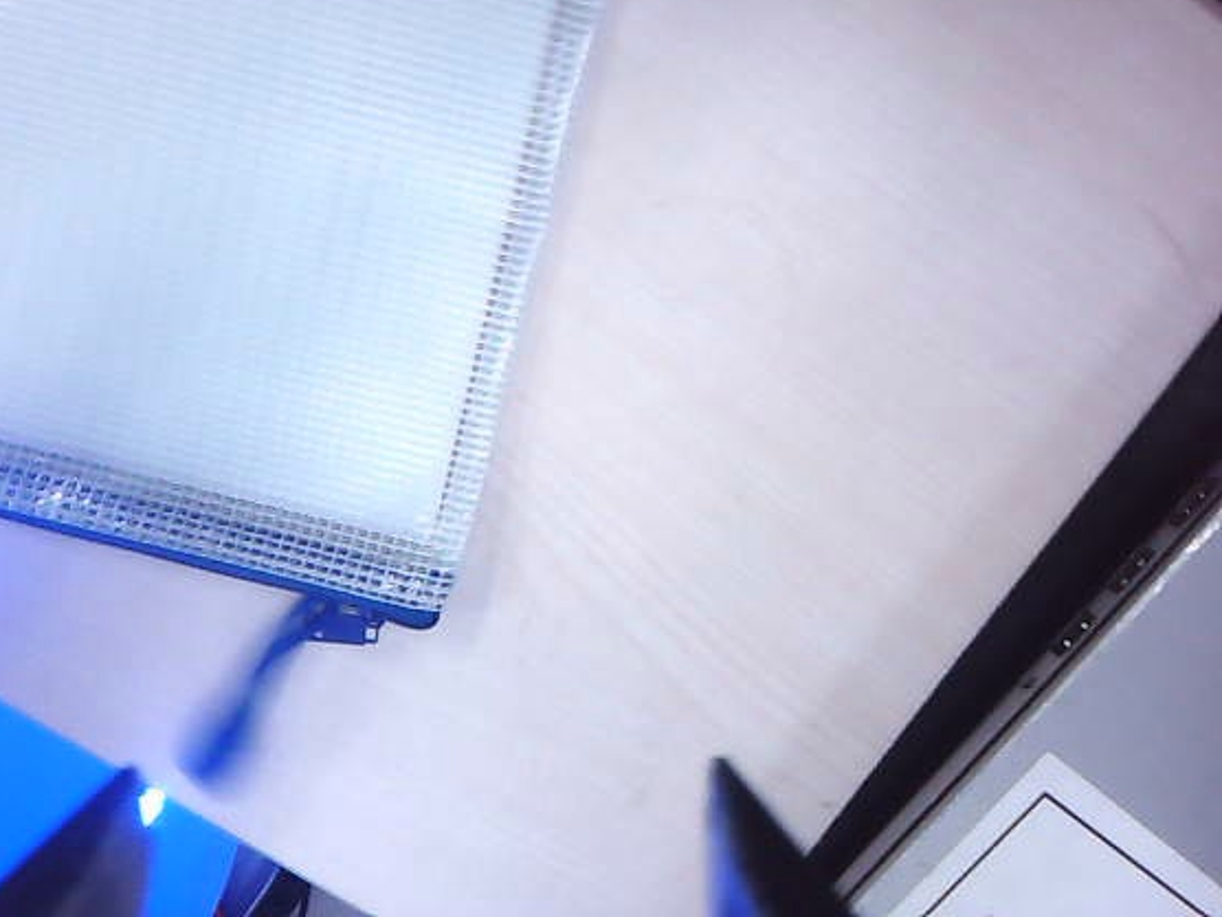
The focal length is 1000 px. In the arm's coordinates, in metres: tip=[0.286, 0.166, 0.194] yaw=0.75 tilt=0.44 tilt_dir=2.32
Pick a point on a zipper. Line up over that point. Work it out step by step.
Zipper: at (341, 625)
Spot straight below the gripper: (505, 461)
Offset right in the picture ≈ -0.042 m
Offset up in the picture ≈ -0.044 m
Picture right, in the arm's axes = (cos(yaw), sin(yaw)) = (cos(0.75), sin(0.75)) = (0.732, 0.682)
Picture up, in the arm's axes = (-sin(yaw), cos(yaw)) = (-0.682, 0.732)
Move = offset right × picture right + offset up × picture up = -0.042 × (0.732, 0.682) + (-0.044) × (-0.682, 0.732) = (-0.001, -0.061) m
Target = tip + move = (0.286, 0.166) + (-0.001, -0.061) = (0.285, 0.105) m
Distance to move = √((-0.001)² + (-0.061)²) = 0.061 m
Lined up already (within 0.02 m)? 0.061 ≥ 0.02, so no
